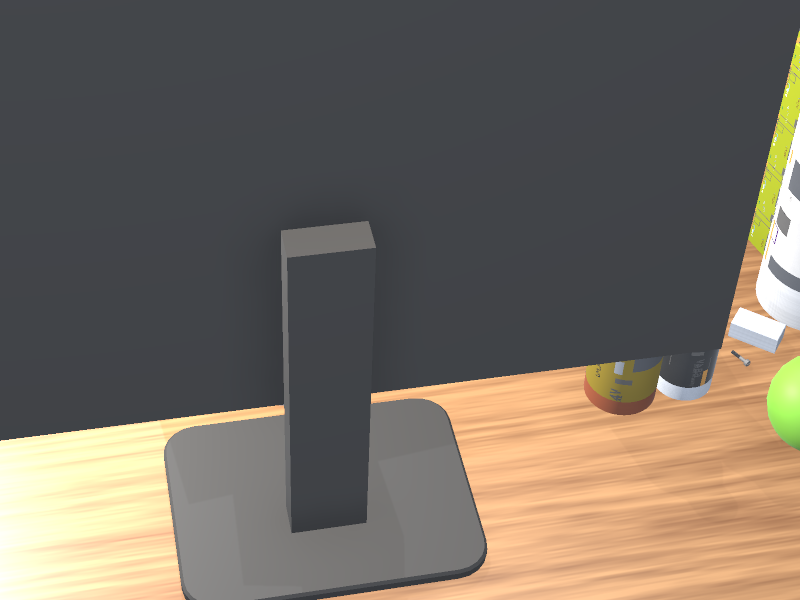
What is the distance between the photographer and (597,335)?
1153mm

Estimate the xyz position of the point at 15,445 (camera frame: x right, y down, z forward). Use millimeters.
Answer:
(-291, 110, 1257)

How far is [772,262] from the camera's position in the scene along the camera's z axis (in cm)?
136.1

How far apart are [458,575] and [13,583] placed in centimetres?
31.3

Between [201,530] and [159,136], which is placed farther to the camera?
[201,530]

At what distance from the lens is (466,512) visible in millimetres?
1214

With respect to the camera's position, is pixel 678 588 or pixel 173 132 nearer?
pixel 173 132

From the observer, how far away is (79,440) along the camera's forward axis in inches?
49.71

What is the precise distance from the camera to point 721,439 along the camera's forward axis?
1287 millimetres

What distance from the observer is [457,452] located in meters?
1.25

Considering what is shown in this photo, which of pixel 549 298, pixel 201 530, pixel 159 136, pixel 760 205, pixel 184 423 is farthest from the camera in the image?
pixel 760 205

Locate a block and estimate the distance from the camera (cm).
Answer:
(757, 330), 135.1 cm

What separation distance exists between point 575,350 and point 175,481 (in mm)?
311

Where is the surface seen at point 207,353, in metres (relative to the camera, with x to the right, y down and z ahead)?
(-0.126, 0.035, 1.087)

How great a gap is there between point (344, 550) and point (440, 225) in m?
0.27

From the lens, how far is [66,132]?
94.1 centimetres

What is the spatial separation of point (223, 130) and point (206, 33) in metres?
0.07

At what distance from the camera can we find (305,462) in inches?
44.99
